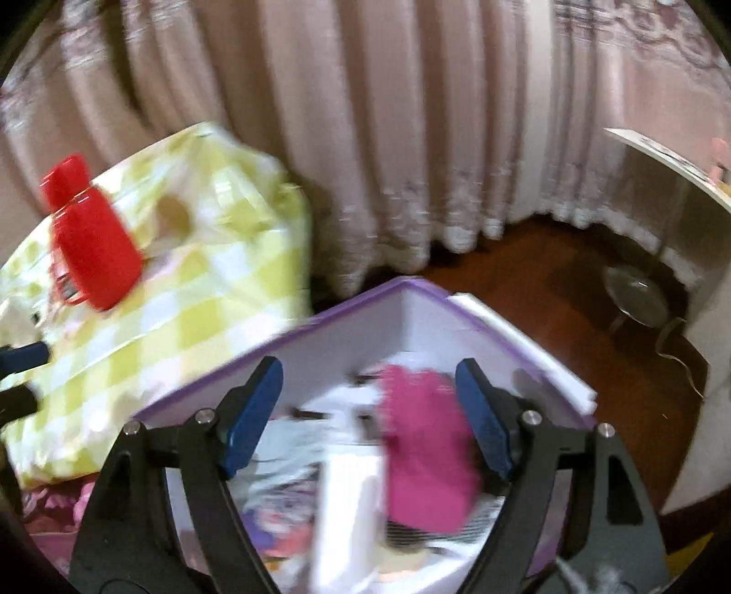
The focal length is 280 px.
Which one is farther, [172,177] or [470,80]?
[470,80]

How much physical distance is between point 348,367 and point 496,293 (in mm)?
930

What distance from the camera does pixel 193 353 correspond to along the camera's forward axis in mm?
221

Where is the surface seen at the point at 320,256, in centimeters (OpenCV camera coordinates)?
(-15.0, -10.2, 86.5)

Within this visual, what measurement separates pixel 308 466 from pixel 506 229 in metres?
1.431

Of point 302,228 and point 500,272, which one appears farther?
point 500,272

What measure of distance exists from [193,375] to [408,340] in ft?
0.755

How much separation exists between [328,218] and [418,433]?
2.224 feet

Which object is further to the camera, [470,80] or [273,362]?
[470,80]

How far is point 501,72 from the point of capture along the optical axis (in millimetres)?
620

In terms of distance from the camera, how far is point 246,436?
75 millimetres

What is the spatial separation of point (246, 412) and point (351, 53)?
0.735 metres

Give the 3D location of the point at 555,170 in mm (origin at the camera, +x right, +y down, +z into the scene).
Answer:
(936, -595, 1079)

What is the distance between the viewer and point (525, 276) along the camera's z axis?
109.6 cm

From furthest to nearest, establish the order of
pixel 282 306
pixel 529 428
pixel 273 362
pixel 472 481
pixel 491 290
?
pixel 491 290
pixel 282 306
pixel 472 481
pixel 273 362
pixel 529 428

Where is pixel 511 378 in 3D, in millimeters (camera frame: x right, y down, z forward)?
(124, 77, 211)

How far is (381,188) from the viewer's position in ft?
2.646

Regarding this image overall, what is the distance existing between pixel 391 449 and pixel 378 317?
120 mm

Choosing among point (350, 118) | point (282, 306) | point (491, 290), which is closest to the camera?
point (282, 306)

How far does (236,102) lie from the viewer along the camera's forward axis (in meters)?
0.493

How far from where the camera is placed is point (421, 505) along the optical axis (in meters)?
0.151

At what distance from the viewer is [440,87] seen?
25.13 inches

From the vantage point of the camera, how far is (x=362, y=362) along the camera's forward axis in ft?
0.970
